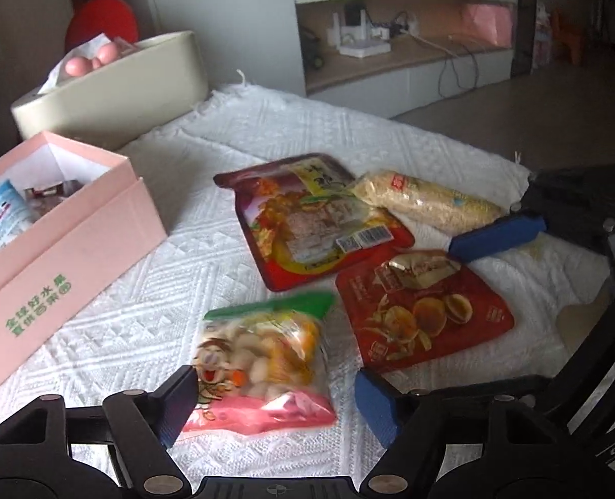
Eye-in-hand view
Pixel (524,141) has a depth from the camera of 143.6 centimetres.
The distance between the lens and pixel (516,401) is 8.7 centimetres.
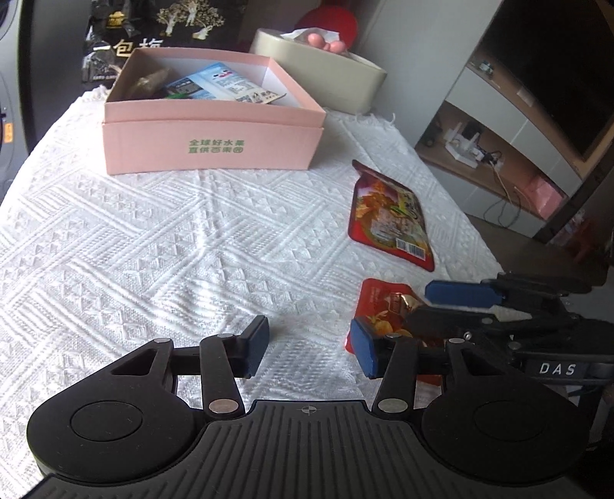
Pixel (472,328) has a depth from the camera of 14.1 centimetres.
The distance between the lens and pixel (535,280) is 18.1 centimetres.
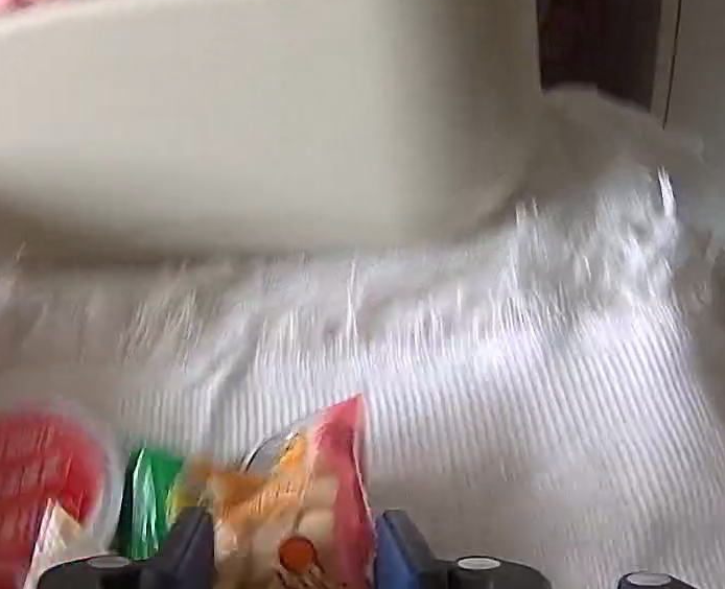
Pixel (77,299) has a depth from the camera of 24.4 centimetres.
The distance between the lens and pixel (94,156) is 21.5 centimetres.
